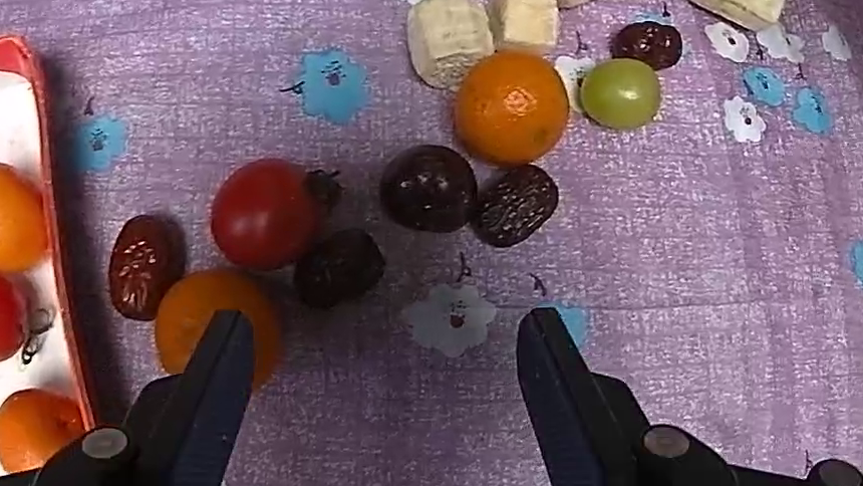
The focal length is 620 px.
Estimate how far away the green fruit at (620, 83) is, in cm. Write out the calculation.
Physical size: about 2.3 cm
Edges: (620, 58), (620, 129)
Size in the image = 129 - 58 = 71 px
Distance from the camera = focal length * physical size / size in the image = 620 * 2.3 / 71 = 20.1 cm
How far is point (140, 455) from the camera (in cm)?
7.3
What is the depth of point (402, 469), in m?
0.17
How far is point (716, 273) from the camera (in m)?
0.19
